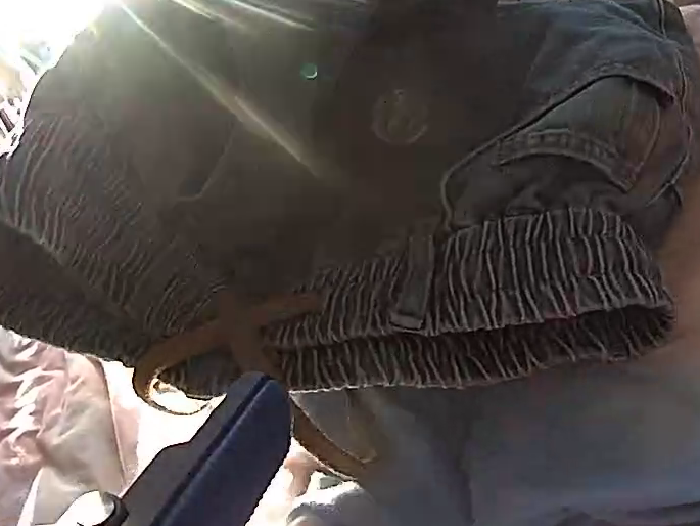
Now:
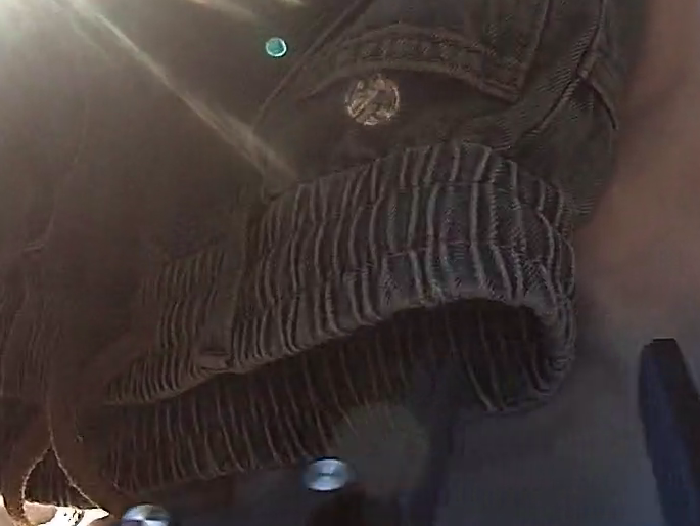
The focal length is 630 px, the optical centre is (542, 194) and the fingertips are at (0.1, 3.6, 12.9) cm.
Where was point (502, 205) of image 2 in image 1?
[637, 252]
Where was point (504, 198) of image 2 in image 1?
[636, 248]
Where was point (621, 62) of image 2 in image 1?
[692, 182]
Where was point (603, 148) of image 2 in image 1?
[673, 236]
